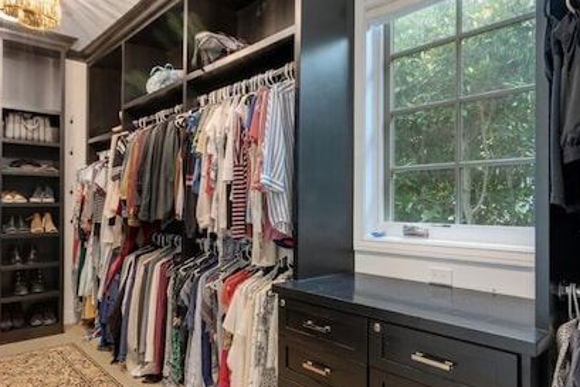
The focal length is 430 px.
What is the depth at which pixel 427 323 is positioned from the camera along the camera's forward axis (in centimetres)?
130

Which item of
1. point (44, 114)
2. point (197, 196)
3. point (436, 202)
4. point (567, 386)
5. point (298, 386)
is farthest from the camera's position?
point (44, 114)

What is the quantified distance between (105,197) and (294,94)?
2.21 metres

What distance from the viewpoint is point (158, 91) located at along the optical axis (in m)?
3.09

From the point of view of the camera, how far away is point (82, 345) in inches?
142

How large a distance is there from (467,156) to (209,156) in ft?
4.28

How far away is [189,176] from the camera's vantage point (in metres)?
2.51

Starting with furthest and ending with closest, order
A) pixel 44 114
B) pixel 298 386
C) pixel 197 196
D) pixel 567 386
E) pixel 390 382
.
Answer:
pixel 44 114
pixel 197 196
pixel 298 386
pixel 390 382
pixel 567 386

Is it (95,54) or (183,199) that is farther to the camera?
(95,54)

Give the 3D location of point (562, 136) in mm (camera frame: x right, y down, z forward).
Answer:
(764, -159, 1162)

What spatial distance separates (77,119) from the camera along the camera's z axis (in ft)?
14.2

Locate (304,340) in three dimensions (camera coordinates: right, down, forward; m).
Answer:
(0.06, 0.60, 1.73)

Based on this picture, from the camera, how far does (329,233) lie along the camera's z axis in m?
2.14

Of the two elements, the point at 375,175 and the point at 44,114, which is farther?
the point at 44,114

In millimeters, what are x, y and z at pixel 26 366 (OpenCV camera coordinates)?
(-1865, 1235, 3152)

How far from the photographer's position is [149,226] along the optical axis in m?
3.40

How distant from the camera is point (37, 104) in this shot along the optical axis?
4.17 metres

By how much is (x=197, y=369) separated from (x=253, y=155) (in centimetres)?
124

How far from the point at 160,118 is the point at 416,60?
1.84 metres

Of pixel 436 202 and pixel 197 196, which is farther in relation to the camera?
pixel 197 196

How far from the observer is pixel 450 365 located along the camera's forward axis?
1.23 metres

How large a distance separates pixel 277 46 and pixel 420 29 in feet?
2.39

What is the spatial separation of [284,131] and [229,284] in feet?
2.66
